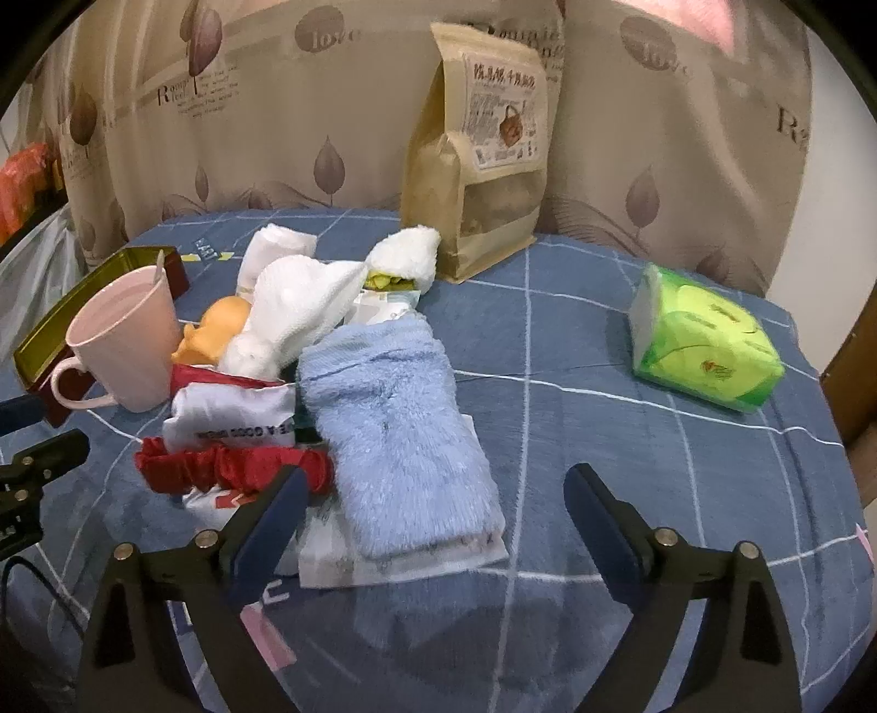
Q1. Which side of the red scrunchie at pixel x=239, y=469 would you tap to send it away from the middle of the picture, right or left?
A1. right

Q2. Does dragging the red scrunchie leftward take it away from the middle of the image?
A2. yes

